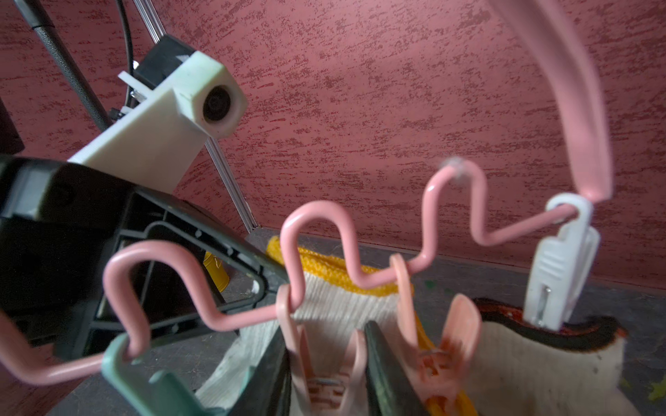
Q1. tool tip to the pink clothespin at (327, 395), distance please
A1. ~0.7 in

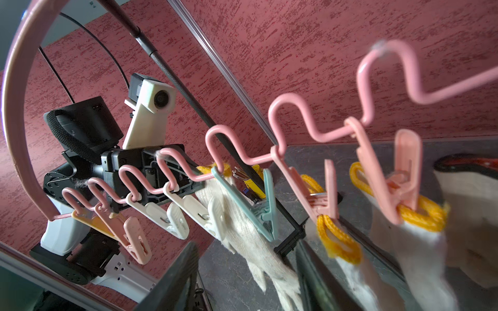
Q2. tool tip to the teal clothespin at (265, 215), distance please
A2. ~1.8 in

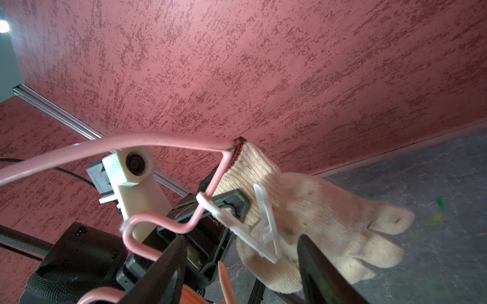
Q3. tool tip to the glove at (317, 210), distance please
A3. ~2.6 in

